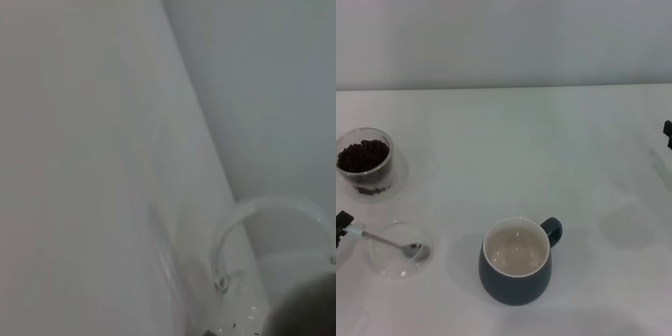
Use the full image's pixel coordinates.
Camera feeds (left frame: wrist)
### Estimate the true distance between point [94, 42] and point [204, 8]. Measure in centimetres. Digits only.
17.4

### Depth to point [297, 190], please. Measure in centimetres. Digits only.
47.3

### How far is point [219, 17] from where the picture was taken in centimetres? Digits only.
43.1

### Depth-wise, which is further back, point [94, 42] or point [88, 226]?
point [94, 42]

### Which of point [296, 43] or point [211, 271] is the shorter distance from the camera?
point [211, 271]

